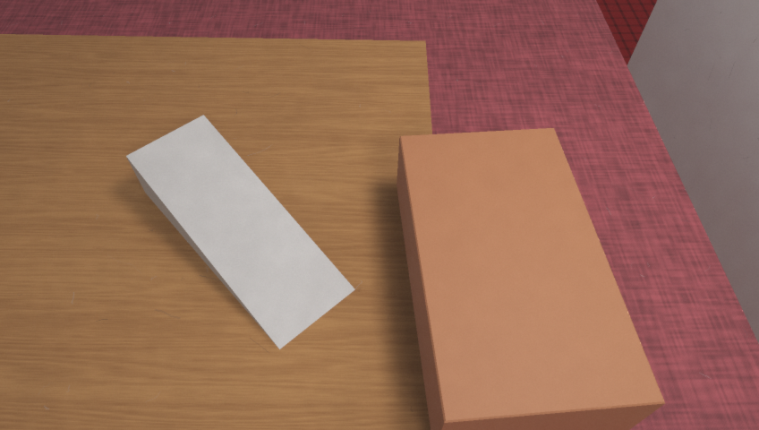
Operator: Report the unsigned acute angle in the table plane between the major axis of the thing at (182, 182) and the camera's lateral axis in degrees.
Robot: 47
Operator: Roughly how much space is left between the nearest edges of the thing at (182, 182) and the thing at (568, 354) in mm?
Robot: 37
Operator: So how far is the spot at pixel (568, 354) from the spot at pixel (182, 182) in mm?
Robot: 270
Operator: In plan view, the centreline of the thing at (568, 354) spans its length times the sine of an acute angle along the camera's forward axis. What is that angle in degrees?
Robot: 85
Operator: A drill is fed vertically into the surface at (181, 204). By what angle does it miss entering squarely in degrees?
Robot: 13
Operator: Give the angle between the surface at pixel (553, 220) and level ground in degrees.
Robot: 0
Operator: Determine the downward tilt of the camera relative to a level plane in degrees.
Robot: 53
